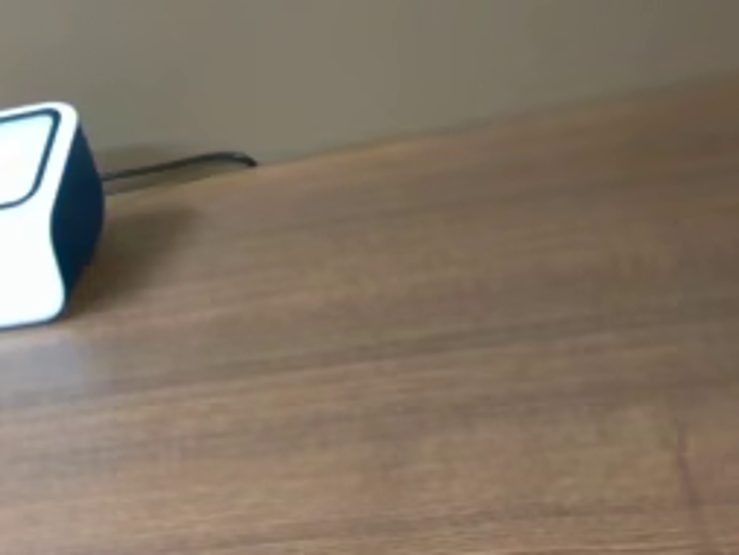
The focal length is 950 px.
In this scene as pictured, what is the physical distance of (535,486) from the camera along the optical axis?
1.144ft

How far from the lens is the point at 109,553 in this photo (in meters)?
0.36

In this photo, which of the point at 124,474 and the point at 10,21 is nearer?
the point at 124,474

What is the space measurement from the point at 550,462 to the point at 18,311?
30.6 centimetres

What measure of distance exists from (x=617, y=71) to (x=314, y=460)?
0.35 metres

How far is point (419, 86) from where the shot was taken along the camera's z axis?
61.0 cm

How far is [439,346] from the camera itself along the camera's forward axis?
43.0cm

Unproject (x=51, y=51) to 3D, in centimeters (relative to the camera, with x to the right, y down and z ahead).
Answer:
(-21.0, -14.8, 59.7)

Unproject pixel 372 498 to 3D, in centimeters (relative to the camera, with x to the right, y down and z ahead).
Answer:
(0.0, 8.0, 36.0)

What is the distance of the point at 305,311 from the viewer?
0.47 meters

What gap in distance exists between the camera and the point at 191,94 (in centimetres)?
61.3

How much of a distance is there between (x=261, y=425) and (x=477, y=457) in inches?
3.72

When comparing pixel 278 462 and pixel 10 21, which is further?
pixel 10 21

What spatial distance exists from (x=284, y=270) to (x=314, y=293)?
0.111 ft

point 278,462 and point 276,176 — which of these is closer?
point 278,462

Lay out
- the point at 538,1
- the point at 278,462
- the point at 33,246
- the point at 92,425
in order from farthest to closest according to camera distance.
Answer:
the point at 538,1 → the point at 33,246 → the point at 92,425 → the point at 278,462

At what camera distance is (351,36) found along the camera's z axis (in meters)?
0.59

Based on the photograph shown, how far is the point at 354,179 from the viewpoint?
589 millimetres

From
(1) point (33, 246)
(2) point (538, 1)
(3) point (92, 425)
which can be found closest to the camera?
(3) point (92, 425)

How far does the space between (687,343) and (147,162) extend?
38.8 centimetres

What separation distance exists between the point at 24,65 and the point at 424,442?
39.3 cm

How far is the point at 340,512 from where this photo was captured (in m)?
0.36

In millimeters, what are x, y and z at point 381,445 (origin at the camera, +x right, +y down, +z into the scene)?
(3, 65, 382)
